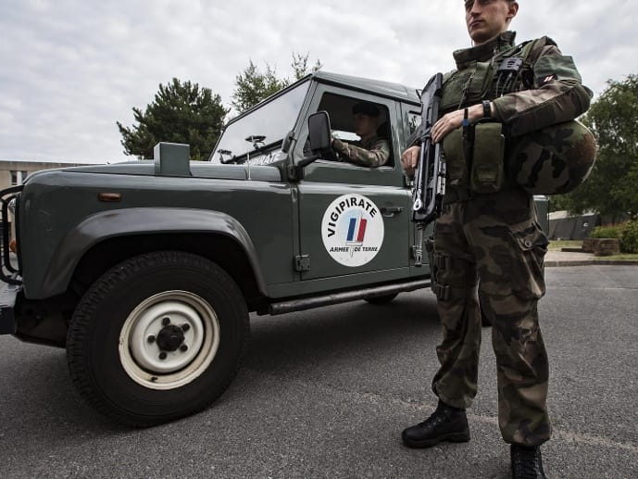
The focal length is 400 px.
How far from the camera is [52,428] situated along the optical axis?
1.88 m

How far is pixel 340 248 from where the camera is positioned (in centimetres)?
260

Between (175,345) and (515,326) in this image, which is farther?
(175,345)

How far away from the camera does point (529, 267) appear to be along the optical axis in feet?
4.90

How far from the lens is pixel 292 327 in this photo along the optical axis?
373 centimetres

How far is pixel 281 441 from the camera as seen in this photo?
1.71 m

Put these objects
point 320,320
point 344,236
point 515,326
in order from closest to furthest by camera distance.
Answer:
point 515,326, point 344,236, point 320,320

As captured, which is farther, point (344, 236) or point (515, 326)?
point (344, 236)

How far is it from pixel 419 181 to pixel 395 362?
144cm

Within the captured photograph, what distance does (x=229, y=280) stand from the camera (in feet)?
6.84

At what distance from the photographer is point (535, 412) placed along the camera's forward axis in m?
1.41

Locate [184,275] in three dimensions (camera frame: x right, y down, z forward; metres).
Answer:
(-0.65, 0.18, 1.95)

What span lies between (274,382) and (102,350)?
100 centimetres

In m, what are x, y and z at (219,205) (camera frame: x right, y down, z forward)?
(-0.53, -0.18, 2.14)

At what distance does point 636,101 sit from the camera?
26.1 m

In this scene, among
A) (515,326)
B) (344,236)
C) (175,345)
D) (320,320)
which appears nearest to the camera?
(515,326)

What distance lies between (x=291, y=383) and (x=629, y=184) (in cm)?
2649

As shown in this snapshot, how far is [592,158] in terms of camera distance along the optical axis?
4.58ft

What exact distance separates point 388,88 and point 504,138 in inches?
73.8

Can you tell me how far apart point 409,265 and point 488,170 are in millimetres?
1635

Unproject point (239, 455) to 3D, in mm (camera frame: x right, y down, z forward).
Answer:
(-323, 878, 1618)

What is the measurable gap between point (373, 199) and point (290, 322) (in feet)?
5.63

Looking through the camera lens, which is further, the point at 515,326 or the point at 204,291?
the point at 204,291
